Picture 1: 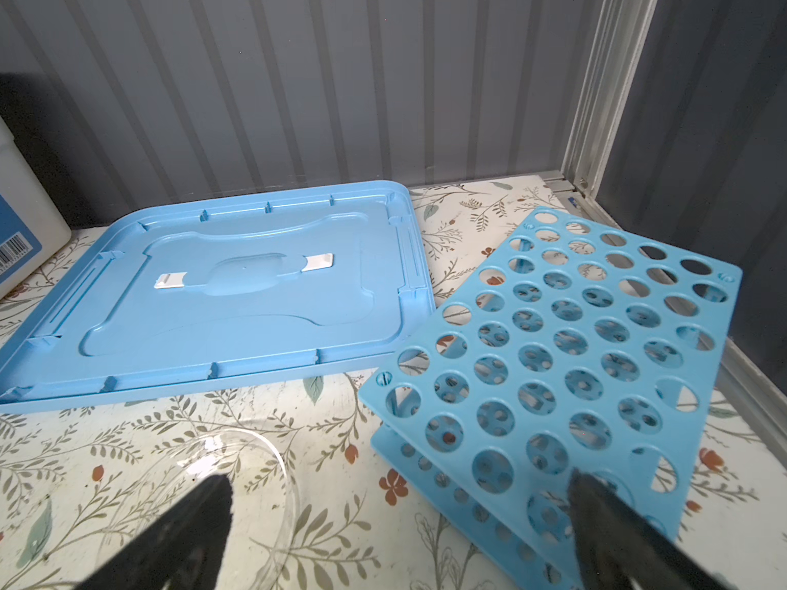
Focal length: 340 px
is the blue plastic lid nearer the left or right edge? Left
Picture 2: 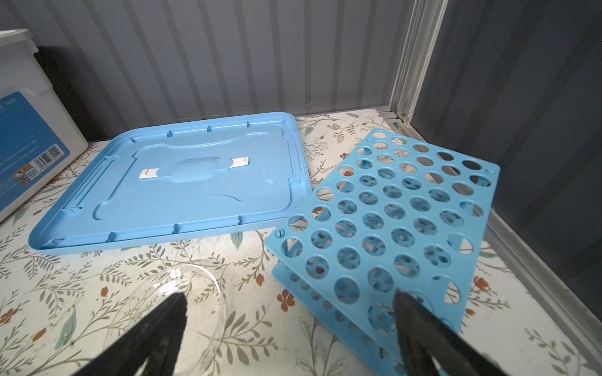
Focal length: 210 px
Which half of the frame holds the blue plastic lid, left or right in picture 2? Left
